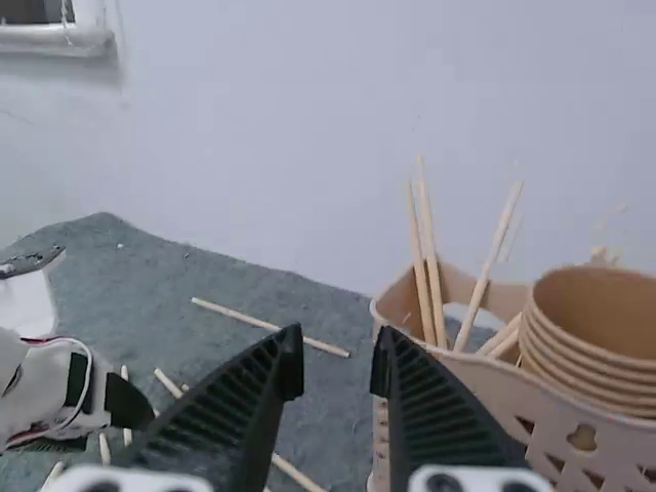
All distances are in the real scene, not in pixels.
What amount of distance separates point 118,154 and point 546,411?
2.087 feet

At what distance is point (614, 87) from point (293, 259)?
369 mm

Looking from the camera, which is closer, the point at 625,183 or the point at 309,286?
the point at 625,183

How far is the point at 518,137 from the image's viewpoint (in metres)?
0.380

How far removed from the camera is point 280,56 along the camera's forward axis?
0.462 metres

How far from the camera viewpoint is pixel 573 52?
337 millimetres

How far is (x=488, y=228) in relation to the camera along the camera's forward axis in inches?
16.75

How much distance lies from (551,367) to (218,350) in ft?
1.083

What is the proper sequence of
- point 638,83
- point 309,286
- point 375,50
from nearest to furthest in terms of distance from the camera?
point 638,83
point 375,50
point 309,286

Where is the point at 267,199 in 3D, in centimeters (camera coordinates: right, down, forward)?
(-8.5, -5.6, 54.9)

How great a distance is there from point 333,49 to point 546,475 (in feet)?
1.227

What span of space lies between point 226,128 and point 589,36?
1.218 feet

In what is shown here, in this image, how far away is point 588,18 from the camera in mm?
325

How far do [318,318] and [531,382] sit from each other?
12.37 inches

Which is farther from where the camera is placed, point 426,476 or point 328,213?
point 328,213

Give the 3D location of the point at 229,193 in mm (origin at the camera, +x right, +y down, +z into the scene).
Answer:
(-136, -67, 575)

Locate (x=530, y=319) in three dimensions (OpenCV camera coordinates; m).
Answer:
(0.084, 0.032, 0.204)

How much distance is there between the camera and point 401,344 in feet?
0.396

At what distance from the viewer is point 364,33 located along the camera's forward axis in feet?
1.342

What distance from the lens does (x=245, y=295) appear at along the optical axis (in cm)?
53.1

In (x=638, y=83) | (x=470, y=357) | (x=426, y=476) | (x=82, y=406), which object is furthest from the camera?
(x=638, y=83)

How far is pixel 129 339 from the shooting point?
18.25 inches

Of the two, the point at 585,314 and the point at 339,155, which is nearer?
the point at 585,314
